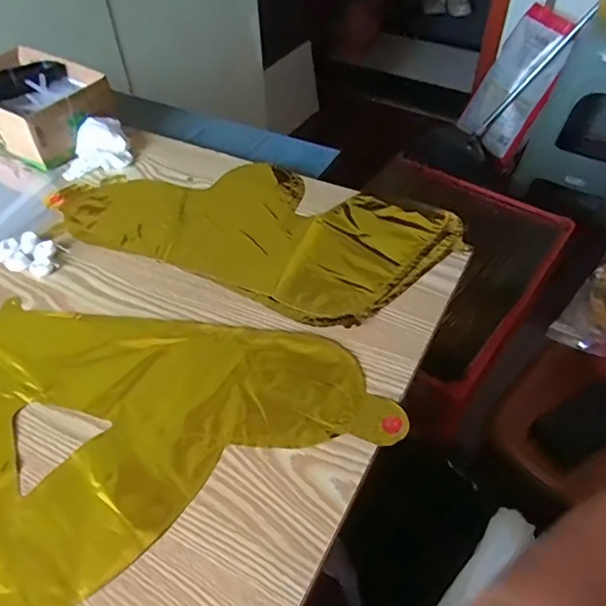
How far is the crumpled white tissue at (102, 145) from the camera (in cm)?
65.0
